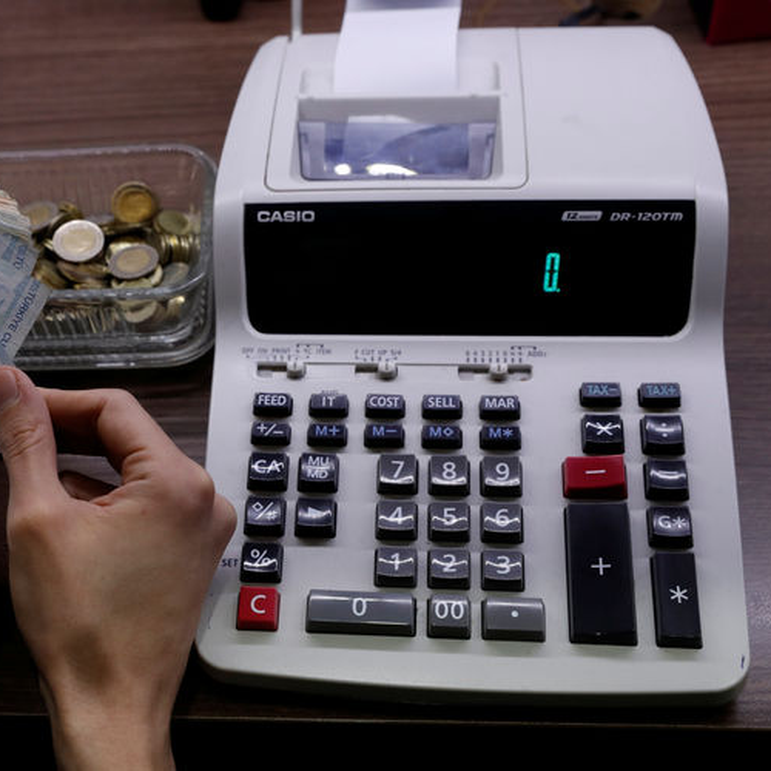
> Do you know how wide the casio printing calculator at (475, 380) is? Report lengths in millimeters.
193mm
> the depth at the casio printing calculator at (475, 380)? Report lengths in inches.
It's roughly 28.5in from the lens.
